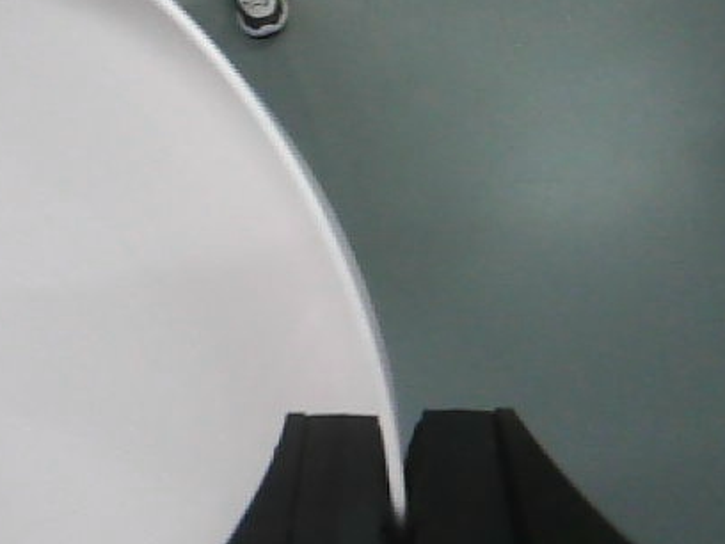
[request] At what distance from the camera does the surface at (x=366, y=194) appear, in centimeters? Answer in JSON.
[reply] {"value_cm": 155.1}
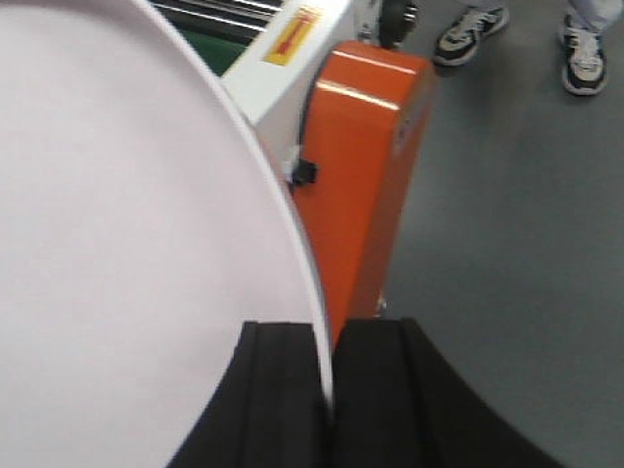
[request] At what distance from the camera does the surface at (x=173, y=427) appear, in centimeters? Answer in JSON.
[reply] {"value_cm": 14.9}
